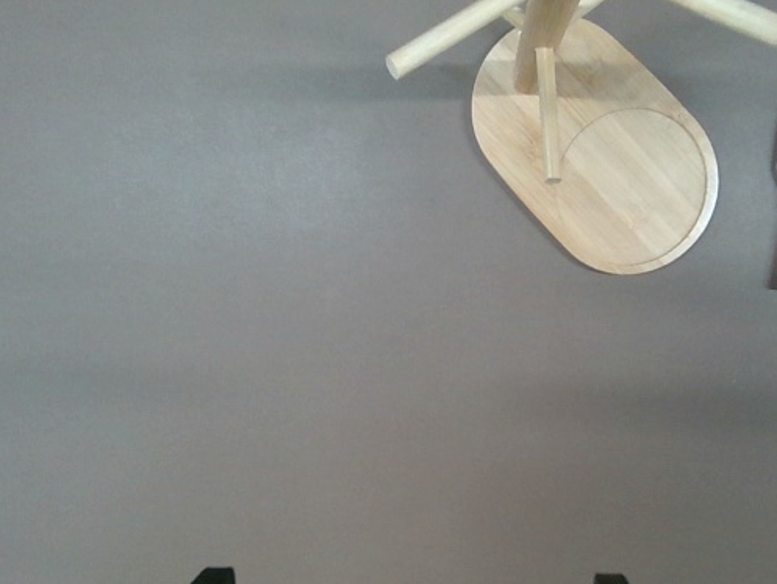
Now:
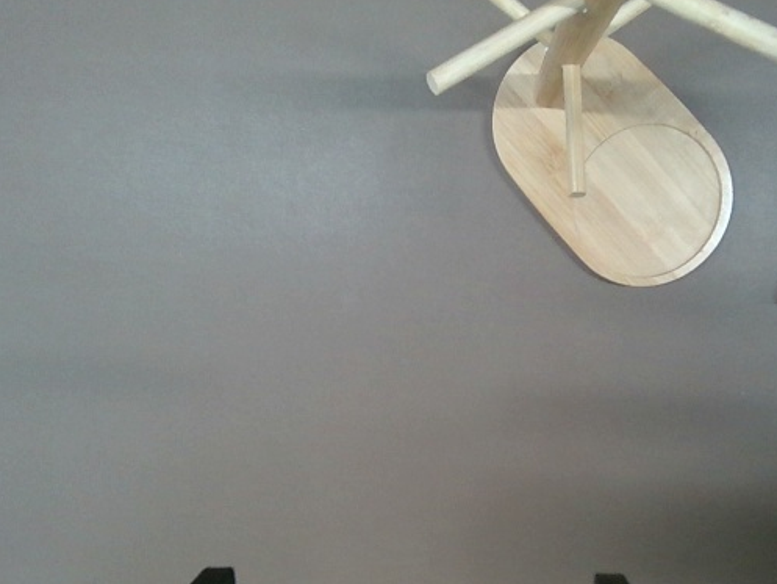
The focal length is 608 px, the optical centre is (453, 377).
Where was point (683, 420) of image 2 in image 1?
[674, 409]
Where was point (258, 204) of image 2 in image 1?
[237, 200]
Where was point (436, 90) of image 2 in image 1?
[396, 73]
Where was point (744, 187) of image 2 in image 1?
[730, 170]
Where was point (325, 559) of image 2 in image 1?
[317, 557]
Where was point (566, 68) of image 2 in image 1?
[539, 50]
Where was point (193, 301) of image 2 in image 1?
[174, 300]
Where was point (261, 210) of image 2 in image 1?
[241, 206]
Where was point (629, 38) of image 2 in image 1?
[608, 19]
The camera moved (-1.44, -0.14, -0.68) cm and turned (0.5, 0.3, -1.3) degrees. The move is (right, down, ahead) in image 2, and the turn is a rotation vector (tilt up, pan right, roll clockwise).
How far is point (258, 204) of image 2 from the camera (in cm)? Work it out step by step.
Same point in image 1: (237, 200)
Lens distortion: small
With the camera's turn undone = (237, 200) rotated by (-0.5, -0.3, 1.3) degrees = (238, 201)
Disparity in x = 238 - 258 = -20 px
Pixels from centre = 238 - 453 = -215 px
Depth = (focal length * move right - pixels from centre * move ahead) / disparity = (608 * (-1.44) - (-215) * (-0.68)) / (-20) = (-875.52 - 146.2) / (-20) = -1021.72 / (-20) = 51.1 cm
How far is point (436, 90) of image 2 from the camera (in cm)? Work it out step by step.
Same point in image 1: (396, 73)
Lens distortion: small
With the camera's turn undone = (396, 73) rotated by (-0.5, -0.3, 1.3) degrees = (400, 78)
Disparity in x = 400 - 436 = -36 px
Pixels from centre = 400 - 453 = -53 px
Depth = (focal length * move right - pixels from centre * move ahead) / disparity = (608 * (-1.44) - (-53) * (-0.68)) / (-36) = (-875.52 - 36.04) / (-36) = -911.56 / (-36) = 25.3 cm
